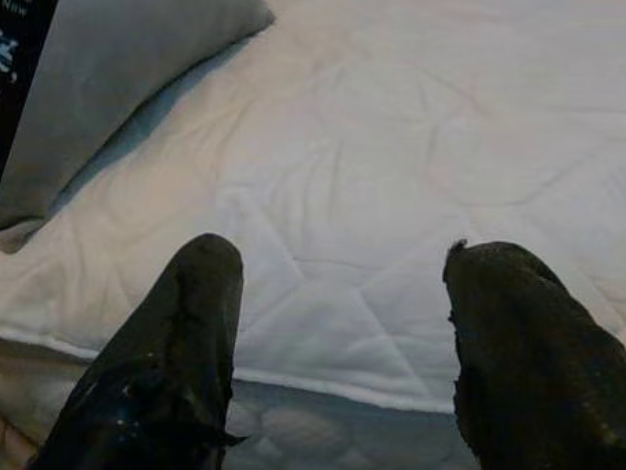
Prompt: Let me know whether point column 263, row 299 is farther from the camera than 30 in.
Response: No.

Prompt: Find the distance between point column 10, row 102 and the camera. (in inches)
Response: Looks like 9.1 in.

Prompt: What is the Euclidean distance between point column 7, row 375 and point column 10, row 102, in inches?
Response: Estimated: 12.5 in.

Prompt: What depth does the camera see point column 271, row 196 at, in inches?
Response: 16.3 in.

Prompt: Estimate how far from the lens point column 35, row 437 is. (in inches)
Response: Looks like 20.7 in.

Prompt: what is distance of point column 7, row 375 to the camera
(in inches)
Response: Approximately 18.3 in.

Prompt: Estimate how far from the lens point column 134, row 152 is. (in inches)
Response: I'd estimate 19.3 in.

